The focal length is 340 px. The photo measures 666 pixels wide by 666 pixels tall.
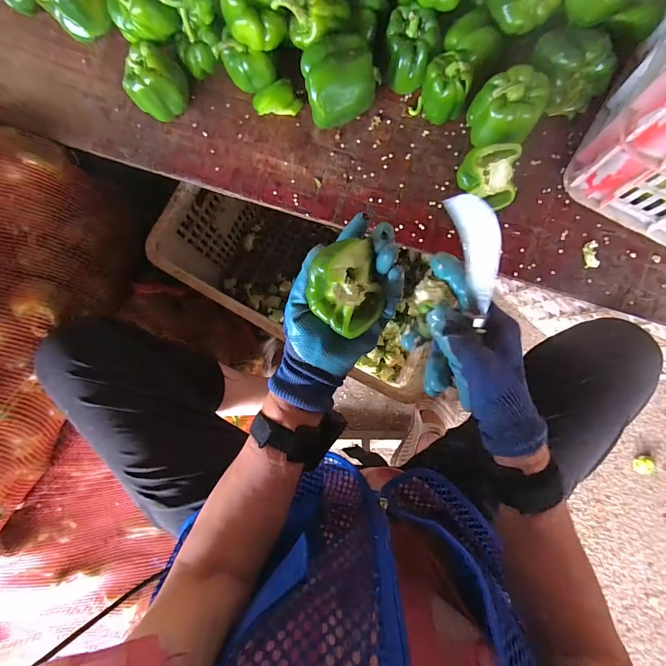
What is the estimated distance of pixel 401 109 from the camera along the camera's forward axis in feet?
1.59

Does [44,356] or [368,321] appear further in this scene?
[44,356]

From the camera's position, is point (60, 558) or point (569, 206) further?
point (60, 558)

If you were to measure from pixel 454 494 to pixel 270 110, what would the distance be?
1.852 feet

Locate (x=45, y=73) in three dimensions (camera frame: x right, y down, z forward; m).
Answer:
(-0.446, -0.403, 0.534)

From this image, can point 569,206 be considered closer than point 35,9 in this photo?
Yes

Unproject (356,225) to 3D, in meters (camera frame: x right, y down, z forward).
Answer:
(0.023, -0.107, 0.343)

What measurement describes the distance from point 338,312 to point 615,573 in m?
0.88

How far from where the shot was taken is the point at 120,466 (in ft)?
1.37

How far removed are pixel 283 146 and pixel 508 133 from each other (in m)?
0.30

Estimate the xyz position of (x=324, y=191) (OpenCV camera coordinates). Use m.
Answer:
(-0.012, -0.202, 0.489)

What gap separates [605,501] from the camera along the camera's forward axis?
2.439 feet

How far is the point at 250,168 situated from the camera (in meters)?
0.51

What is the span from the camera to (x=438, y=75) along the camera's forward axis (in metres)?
0.42

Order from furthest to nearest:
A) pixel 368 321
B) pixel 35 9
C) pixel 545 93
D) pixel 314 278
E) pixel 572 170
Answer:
1. pixel 35 9
2. pixel 572 170
3. pixel 545 93
4. pixel 368 321
5. pixel 314 278

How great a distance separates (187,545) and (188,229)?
51.4 centimetres

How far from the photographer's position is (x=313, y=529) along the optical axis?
34.7 centimetres

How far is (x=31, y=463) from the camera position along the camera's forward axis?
0.52m

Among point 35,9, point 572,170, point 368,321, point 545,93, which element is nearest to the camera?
point 368,321

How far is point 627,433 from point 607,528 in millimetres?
207

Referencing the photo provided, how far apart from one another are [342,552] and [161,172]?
541mm

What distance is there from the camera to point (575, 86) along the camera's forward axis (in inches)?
16.34

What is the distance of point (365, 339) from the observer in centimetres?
33.8
